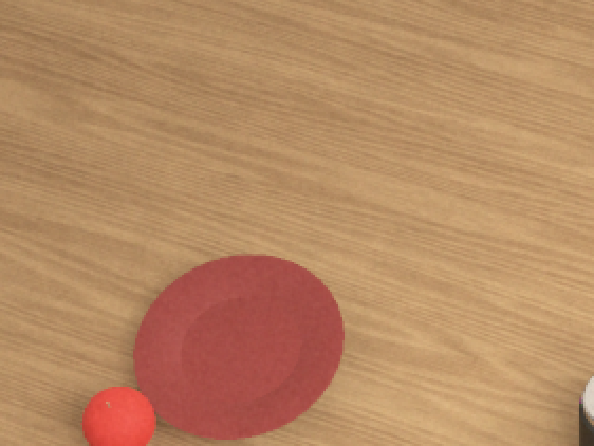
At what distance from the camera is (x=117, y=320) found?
1.64 m

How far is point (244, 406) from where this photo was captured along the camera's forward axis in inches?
60.91

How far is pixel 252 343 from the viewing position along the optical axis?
1.59 metres

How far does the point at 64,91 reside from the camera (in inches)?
72.82
